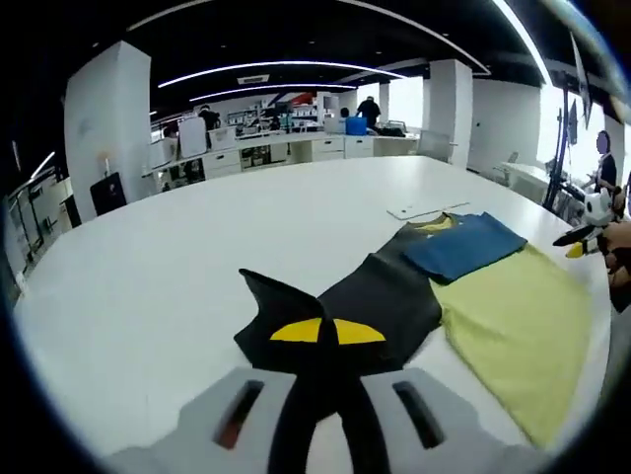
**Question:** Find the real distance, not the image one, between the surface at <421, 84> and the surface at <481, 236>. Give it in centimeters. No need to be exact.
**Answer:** 578 cm.

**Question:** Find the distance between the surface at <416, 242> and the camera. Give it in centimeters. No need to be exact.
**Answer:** 33 cm.

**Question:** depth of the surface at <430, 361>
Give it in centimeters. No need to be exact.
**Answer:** 16 cm.

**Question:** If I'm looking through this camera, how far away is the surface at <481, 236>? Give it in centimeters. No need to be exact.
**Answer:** 34 cm.

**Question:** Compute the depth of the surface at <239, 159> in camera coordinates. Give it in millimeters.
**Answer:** 1920 mm.

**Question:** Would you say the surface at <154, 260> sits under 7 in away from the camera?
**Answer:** No.

